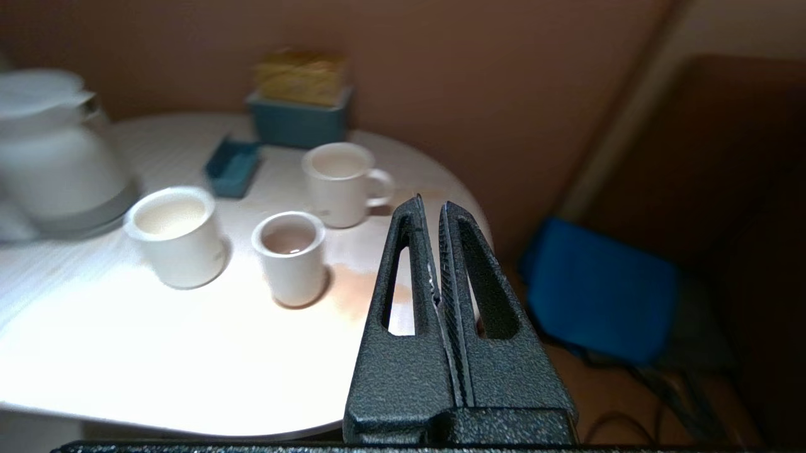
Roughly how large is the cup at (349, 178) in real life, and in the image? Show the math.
Real size ≈ 12.2 cm
Endpoints: (340, 143), (360, 221)
Size in pixels = √((360 − 340)² + (221 − 143)²) = 81 px
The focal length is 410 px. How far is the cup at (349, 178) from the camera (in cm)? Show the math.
Depth = focal length × real size / size in pixels = 410 × 12.2 / 81 = 61.8 cm
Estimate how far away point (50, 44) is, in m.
0.76
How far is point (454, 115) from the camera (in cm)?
80.6
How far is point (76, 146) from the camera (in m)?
0.50
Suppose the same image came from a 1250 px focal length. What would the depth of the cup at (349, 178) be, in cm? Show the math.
Depth = focal length × real size / size in pixels = 1250 × 12.2 / 81 = 188.3 cm
